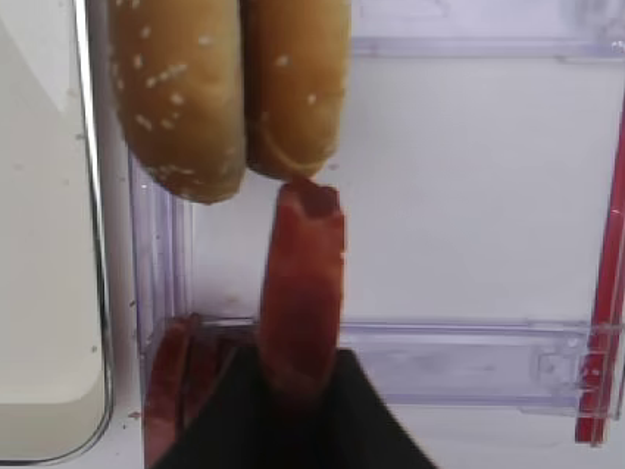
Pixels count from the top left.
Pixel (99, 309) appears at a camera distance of 26.9 cm.
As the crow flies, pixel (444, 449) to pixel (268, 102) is 18.9 cm.
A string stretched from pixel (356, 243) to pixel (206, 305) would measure 6.2 cm.
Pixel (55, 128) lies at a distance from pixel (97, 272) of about 5.4 cm.
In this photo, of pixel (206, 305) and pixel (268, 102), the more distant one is pixel (206, 305).
